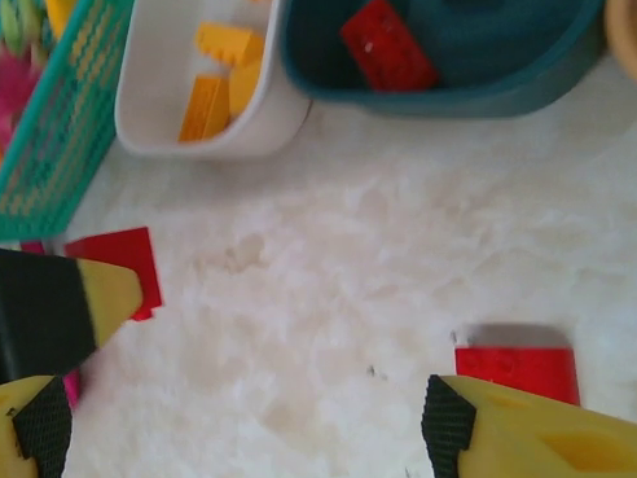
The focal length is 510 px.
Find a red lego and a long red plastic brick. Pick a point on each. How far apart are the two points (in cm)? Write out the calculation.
Red lego: at (381, 44), depth ~ 30.2 cm
Long red plastic brick: at (534, 371), depth ~ 22.6 cm
Gap across the image ~ 17.7 cm
Depth gap = 30.2 - 22.6 = 7.6 cm
Total distance = sqrt(gap across the image**2 + depth gap**2) = sqrt(17.7**2 + 7.6**2) = 19.3 cm
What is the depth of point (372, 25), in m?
0.308
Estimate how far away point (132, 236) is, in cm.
23.4
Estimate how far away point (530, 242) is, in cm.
25.1
